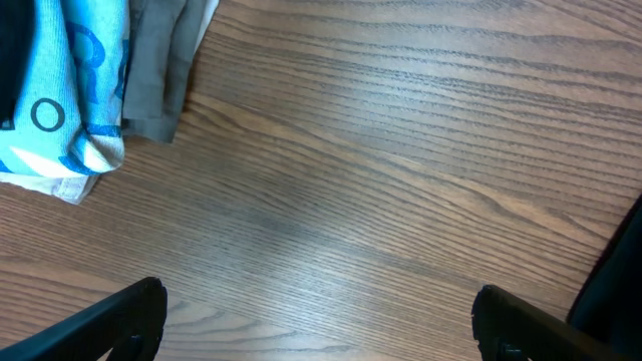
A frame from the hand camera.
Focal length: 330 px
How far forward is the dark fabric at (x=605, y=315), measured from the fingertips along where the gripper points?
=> 11.7 cm ahead.
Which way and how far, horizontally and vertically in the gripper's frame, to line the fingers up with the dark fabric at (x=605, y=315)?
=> You'd move 22.9 cm right and 14.0 cm down.
